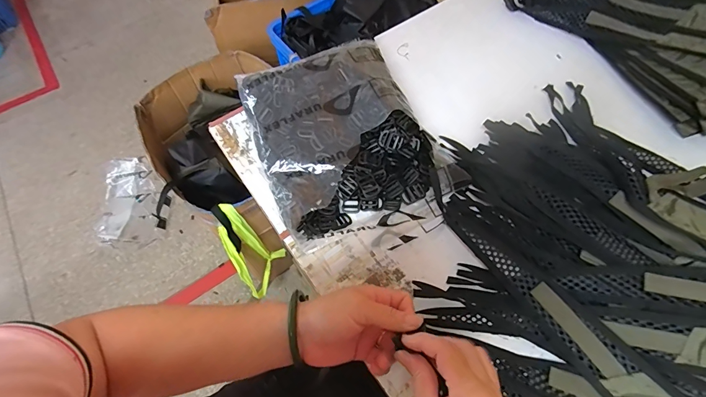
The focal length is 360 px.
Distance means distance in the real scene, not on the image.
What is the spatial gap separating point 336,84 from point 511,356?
46.5cm

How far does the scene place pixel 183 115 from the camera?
3.727 feet

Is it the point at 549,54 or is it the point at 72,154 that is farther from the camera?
the point at 72,154

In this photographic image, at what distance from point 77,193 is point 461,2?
1550 mm

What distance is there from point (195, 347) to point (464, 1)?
79.6cm

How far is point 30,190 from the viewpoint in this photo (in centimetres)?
144.8

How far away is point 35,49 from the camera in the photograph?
75.52 inches

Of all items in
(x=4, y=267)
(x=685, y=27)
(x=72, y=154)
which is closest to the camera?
(x=685, y=27)

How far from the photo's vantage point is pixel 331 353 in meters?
0.346

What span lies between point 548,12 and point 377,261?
0.604m

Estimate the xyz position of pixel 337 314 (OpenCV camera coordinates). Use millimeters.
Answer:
(-14, 105, 331)

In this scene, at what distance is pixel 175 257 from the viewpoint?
4.315ft

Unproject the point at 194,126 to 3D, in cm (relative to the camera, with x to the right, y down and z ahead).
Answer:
(-49.1, -22.2, 112.7)

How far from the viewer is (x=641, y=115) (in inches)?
24.12

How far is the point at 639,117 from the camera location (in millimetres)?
611

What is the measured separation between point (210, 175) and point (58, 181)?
928 mm

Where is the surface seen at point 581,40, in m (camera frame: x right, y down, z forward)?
(0.433, -0.299, 0.689)

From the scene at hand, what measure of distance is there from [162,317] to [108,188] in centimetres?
128.8

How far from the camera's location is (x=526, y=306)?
0.453 metres

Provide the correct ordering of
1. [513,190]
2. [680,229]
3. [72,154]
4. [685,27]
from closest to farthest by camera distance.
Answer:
[680,229], [513,190], [685,27], [72,154]

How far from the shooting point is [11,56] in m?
1.862

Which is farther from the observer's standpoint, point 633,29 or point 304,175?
point 633,29
